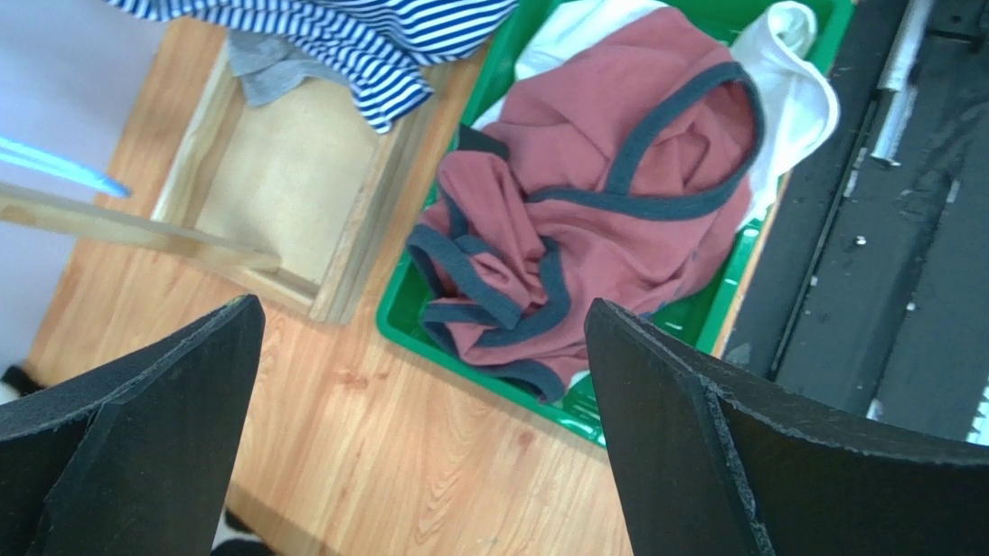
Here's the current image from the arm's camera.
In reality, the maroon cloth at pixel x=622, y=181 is 191 millimetres wide.
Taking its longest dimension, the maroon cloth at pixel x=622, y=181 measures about 288 millimetres.
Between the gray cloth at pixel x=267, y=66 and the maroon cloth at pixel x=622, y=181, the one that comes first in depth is the maroon cloth.
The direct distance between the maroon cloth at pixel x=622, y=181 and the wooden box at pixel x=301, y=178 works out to 346 millimetres.
